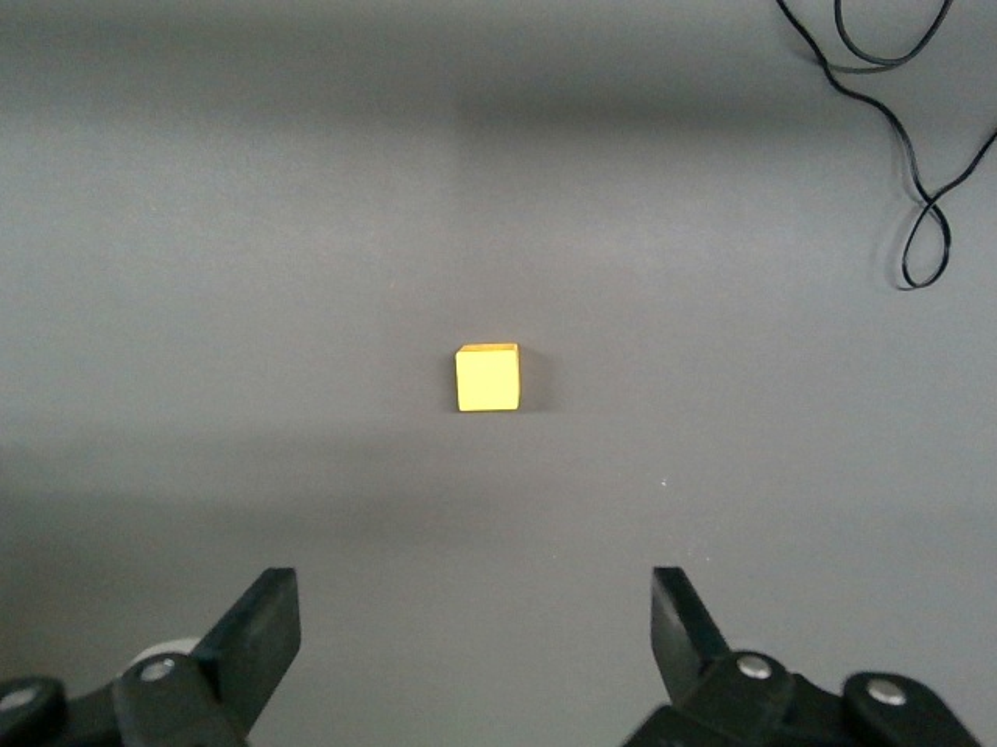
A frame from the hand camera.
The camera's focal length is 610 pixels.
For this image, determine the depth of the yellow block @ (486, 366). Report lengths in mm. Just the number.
501

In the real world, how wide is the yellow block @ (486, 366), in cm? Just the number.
5.2

